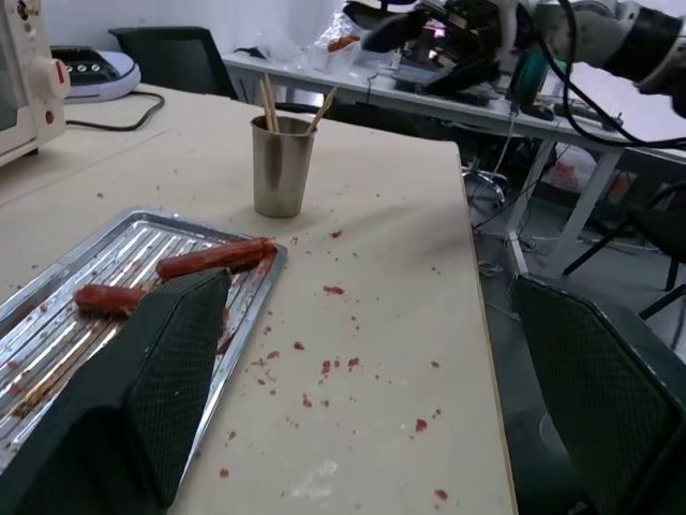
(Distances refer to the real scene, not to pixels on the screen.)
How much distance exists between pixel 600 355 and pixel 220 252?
0.939 ft

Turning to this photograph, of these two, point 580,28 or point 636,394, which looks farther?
point 580,28

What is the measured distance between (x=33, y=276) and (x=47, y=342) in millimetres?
81

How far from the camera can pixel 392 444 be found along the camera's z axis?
22.6 centimetres

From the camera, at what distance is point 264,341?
0.907 ft

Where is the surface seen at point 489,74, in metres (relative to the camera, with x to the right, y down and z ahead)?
(0.132, -0.161, 0.362)

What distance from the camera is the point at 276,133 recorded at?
0.38 metres

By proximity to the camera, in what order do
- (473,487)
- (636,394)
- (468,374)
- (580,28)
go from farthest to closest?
(580,28)
(468,374)
(473,487)
(636,394)

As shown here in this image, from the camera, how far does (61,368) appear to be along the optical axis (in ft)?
0.77

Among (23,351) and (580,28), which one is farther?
(580,28)

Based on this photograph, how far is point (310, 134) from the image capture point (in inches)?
15.38

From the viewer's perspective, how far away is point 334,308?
315mm

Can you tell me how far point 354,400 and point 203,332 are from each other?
0.591 feet

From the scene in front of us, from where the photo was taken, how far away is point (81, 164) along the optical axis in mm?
482

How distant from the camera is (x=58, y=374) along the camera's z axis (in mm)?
231

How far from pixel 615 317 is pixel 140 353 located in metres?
0.08

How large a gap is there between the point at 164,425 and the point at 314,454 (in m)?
0.17

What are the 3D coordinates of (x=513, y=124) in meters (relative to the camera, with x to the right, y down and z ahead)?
(0.600, -0.459, 1.414)

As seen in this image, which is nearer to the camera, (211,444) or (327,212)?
(211,444)

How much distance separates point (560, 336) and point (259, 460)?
0.568ft

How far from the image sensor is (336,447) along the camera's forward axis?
0.22 meters

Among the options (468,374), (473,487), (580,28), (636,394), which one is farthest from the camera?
(580,28)

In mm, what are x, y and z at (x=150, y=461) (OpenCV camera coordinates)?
(-27, 30, 62)
